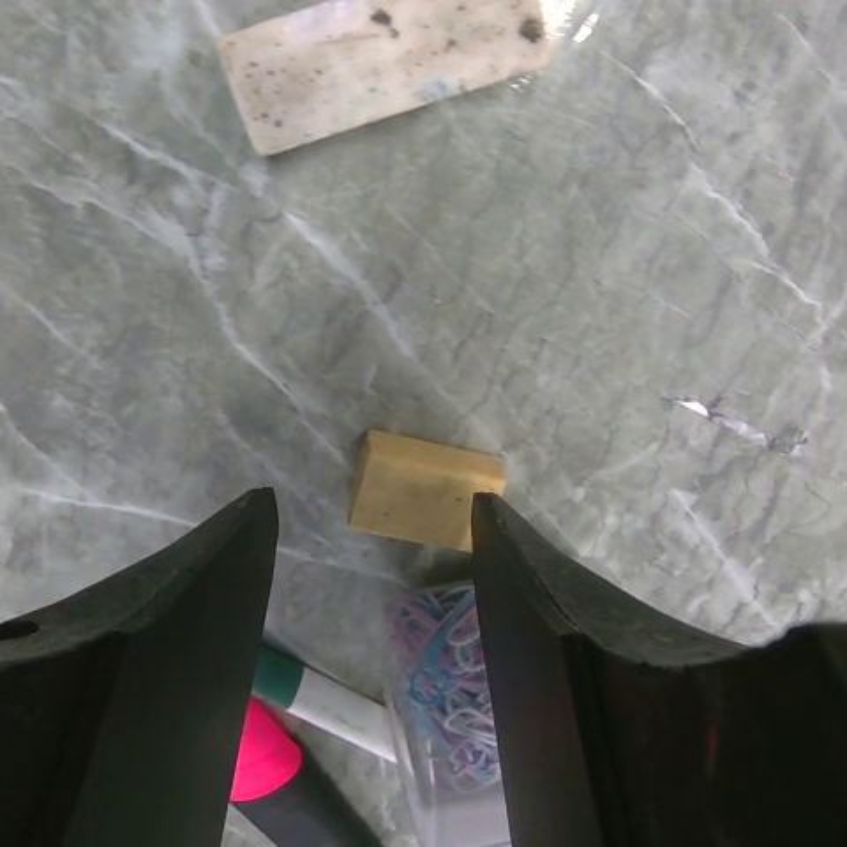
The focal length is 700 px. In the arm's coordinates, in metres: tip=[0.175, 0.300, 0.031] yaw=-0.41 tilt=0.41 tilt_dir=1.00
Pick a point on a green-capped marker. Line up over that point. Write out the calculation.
Green-capped marker: at (322, 697)
Going straight down, the gripper lands at: (368, 483)
Error right in the image ≈ -0.014 m
Error up in the image ≈ -0.073 m
Image right, in the arm's axes = (cos(yaw), sin(yaw)) = (cos(-0.41), sin(-0.41)) = (0.917, -0.399)
Image up, in the arm's axes = (-sin(yaw), cos(yaw)) = (0.399, 0.917)
Move = error right · image right + error up · image up = -0.014 · (0.917, -0.399) + (-0.073) · (0.399, 0.917) = (-0.042, -0.061) m
Target = tip + move = (0.175, 0.300) + (-0.042, -0.061) = (0.133, 0.239) m
Distance to move = √((-0.042)² + (-0.061)²) = 0.074 m
Lined up before the move (within 0.02 m)? 0.074 ≥ 0.02, so no
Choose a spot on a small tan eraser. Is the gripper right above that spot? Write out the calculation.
Small tan eraser: at (426, 489)
Going straight down, the gripper lands at: (368, 483)
Error right in the image ≈ 0.013 m
Error up in the image ≈ -0.002 m
Image right, in the arm's axes = (cos(yaw), sin(yaw)) = (cos(-0.41), sin(-0.41)) = (0.917, -0.399)
Image up, in the arm's axes = (-sin(yaw), cos(yaw)) = (0.399, 0.917)
Move = error right · image right + error up · image up = 0.013 · (0.917, -0.399) + (-0.002) · (0.399, 0.917) = (0.011, -0.007) m
Target = tip + move = (0.175, 0.300) + (0.011, -0.007) = (0.186, 0.293) m
Distance to move = √(0.011² + (-0.007)²) = 0.013 m
Lined up (within 0.02 m)? 0.013 < 0.02, so yes
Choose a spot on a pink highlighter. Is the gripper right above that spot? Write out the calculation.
Pink highlighter: at (263, 761)
Going straight down, the gripper lands at: (368, 483)
Error right in the image ≈ -0.032 m
Error up in the image ≈ -0.090 m
Image right, in the arm's axes = (cos(yaw), sin(yaw)) = (cos(-0.41), sin(-0.41)) = (0.917, -0.399)
Image up, in the arm's axes = (-sin(yaw), cos(yaw)) = (0.399, 0.917)
Move = error right · image right + error up · image up = -0.032 · (0.917, -0.399) + (-0.090) · (0.399, 0.917) = (-0.065, -0.070) m
Target = tip + move = (0.175, 0.300) + (-0.065, -0.070) = (0.110, 0.230) m
Distance to move = √((-0.065)² + (-0.070)²) = 0.096 m
Lined up (within 0.02 m)? 0.096 ≥ 0.02, so no
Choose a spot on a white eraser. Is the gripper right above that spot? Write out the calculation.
White eraser: at (382, 62)
Going straight down, the gripper lands at: (368, 483)
Error right in the image ≈ 0.004 m
Error up in the image ≈ 0.084 m
Image right, in the arm's axes = (cos(yaw), sin(yaw)) = (cos(-0.41), sin(-0.41)) = (0.917, -0.399)
Image up, in the arm's axes = (-sin(yaw), cos(yaw)) = (0.399, 0.917)
Move = error right · image right + error up · image up = 0.004 · (0.917, -0.399) + 0.084 · (0.399, 0.917) = (0.037, 0.075) m
Target = tip + move = (0.175, 0.300) + (0.037, 0.075) = (0.212, 0.375) m
Distance to move = √(0.037² + 0.075²) = 0.084 m
Lined up (within 0.02 m)? 0.084 ≥ 0.02, so no
